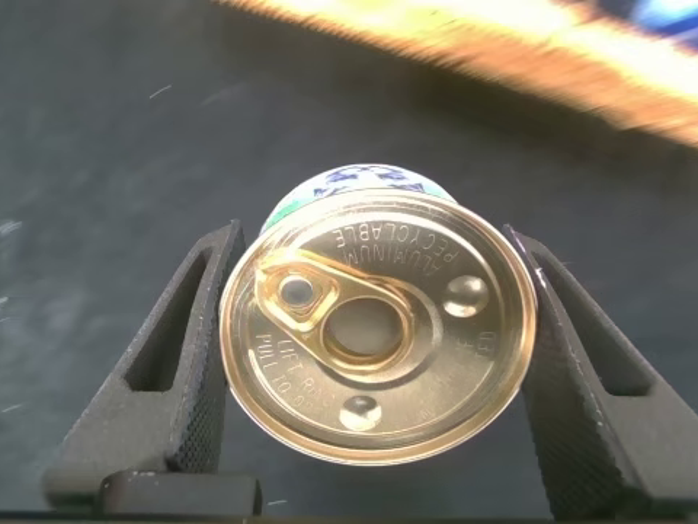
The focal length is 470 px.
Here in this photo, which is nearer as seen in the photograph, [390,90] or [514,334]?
[514,334]

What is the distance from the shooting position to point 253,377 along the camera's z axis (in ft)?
0.324

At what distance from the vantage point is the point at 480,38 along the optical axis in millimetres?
157

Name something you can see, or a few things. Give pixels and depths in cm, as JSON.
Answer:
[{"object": "gold pull-tab lid", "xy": [377, 338], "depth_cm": 9.8}]

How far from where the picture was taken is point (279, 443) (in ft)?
0.748

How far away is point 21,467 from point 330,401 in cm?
18.8

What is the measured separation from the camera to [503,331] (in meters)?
0.097

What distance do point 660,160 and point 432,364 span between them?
19.4 cm

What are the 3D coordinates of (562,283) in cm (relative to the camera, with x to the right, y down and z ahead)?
(4.5, 0.5, 10.2)

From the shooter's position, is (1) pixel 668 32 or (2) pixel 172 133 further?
(2) pixel 172 133

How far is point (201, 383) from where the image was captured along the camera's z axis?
0.080m

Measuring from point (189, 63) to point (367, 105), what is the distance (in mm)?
70

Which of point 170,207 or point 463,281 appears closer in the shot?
point 463,281

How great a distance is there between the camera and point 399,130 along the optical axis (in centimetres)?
19.8

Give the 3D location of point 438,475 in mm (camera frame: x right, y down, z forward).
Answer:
(48, 114, 252)

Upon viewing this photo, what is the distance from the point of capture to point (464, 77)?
7.76 inches

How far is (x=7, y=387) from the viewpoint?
193mm

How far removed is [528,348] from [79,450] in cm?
8.3
